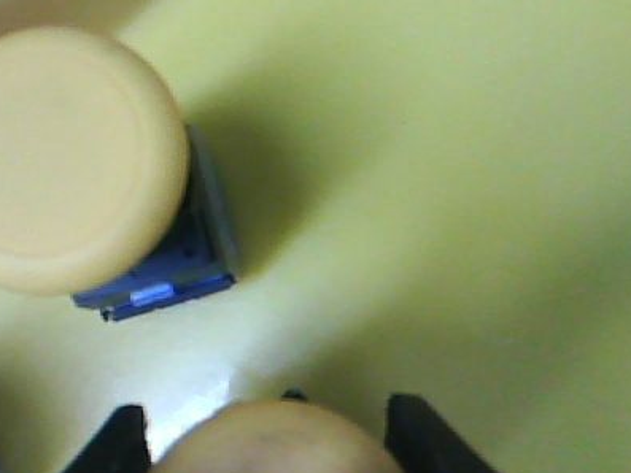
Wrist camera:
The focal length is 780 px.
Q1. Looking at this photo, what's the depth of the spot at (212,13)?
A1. around 19.0 cm

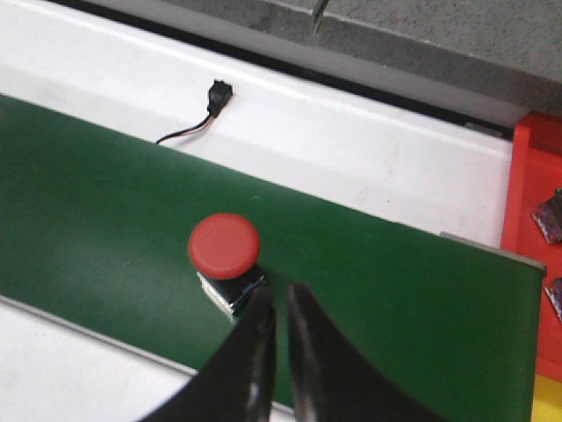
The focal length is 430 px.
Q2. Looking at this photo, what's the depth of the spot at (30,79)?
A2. around 45.2 cm

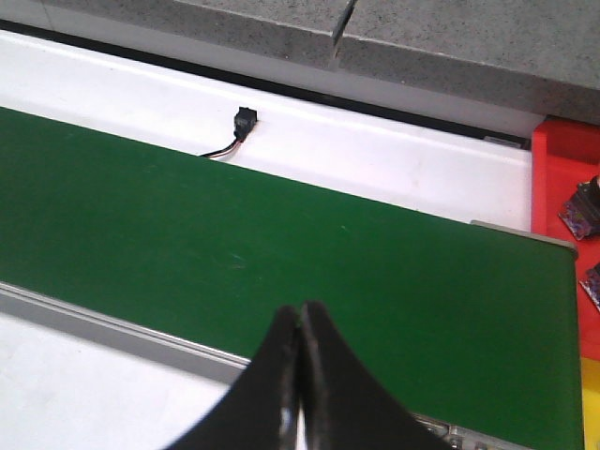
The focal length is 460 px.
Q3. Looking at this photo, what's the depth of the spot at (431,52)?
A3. around 42.9 cm

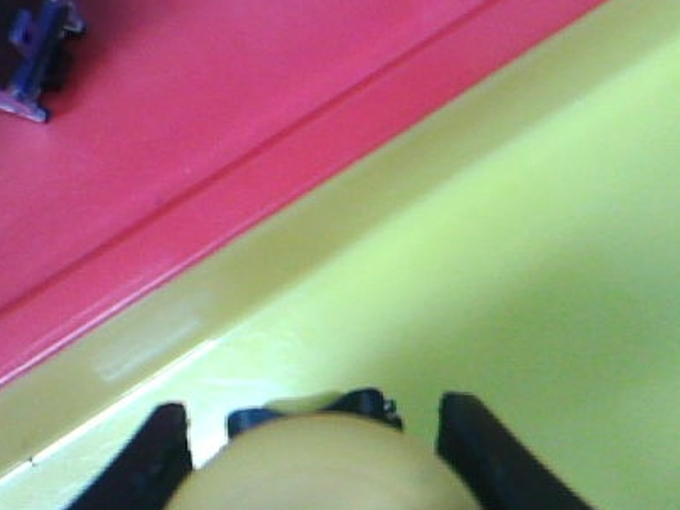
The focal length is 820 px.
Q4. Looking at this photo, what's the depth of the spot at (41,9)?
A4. around 19.7 cm

